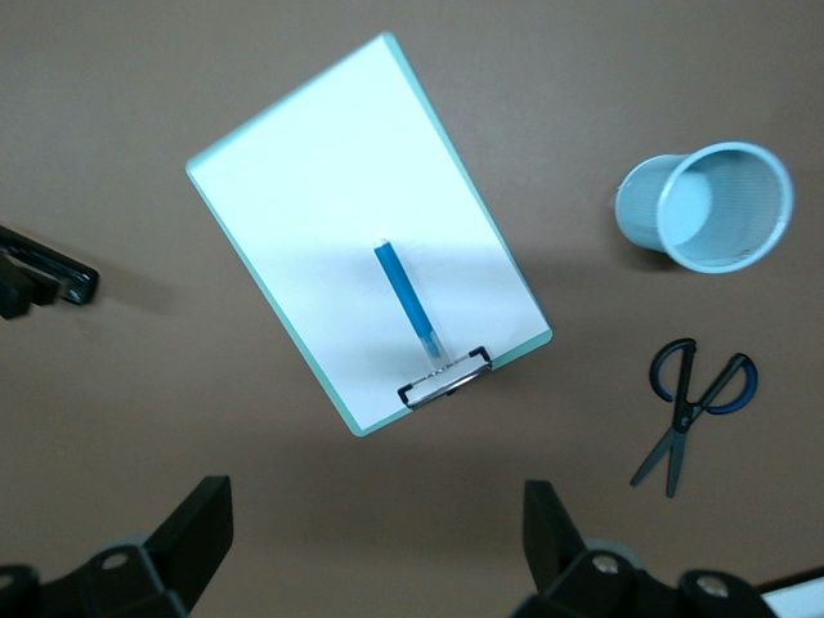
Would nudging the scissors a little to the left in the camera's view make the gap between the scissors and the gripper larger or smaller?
smaller

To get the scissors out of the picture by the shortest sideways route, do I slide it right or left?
right

